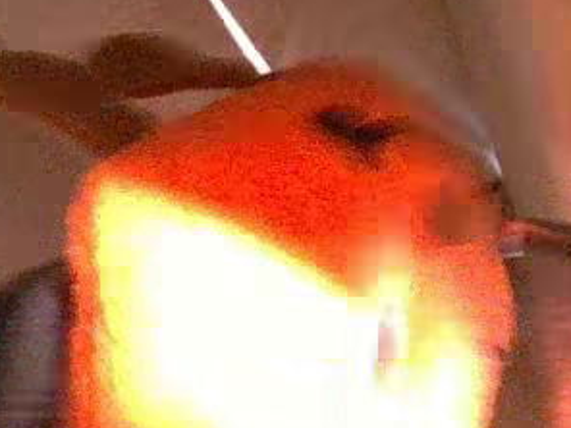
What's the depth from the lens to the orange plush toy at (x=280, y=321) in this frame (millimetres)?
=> The orange plush toy at (x=280, y=321) sits about 79 millimetres away.
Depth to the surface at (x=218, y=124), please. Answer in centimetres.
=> Estimated at 9.4 centimetres.
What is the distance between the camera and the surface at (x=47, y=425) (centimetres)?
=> 8.0 centimetres, roughly.
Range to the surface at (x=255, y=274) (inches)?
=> The surface at (x=255, y=274) sits about 3.1 inches away.
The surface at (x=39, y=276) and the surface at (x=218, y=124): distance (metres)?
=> About 0.029 metres.
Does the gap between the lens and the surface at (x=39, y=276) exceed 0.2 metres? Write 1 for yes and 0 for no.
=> 0
